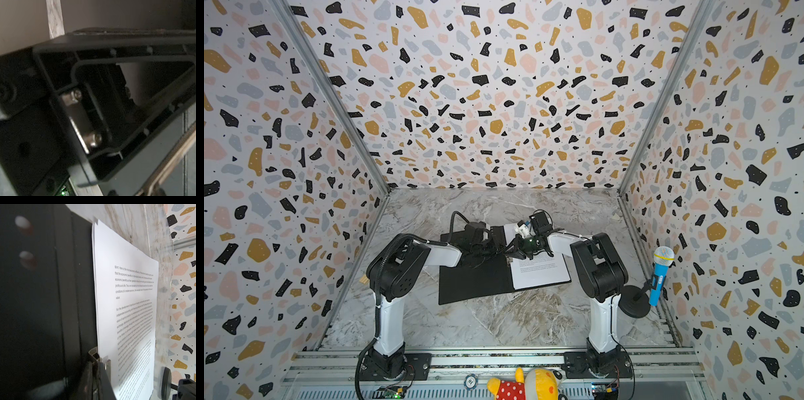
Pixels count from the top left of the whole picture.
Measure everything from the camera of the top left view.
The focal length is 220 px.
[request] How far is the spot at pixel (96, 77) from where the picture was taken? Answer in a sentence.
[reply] From the look of it, the spot at pixel (96, 77) is 10.4 centimeters from the camera.
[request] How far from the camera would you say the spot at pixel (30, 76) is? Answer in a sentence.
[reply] The camera is separated from the spot at pixel (30, 76) by 9.3 centimeters.
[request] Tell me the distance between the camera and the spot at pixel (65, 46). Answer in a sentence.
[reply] Measured from the camera, the spot at pixel (65, 46) is 9.0 centimeters away.
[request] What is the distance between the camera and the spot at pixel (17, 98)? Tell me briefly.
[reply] The spot at pixel (17, 98) sits 8.7 centimeters from the camera.
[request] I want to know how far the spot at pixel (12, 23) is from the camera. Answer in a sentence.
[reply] The range from the camera to the spot at pixel (12, 23) is 10.2 centimeters.
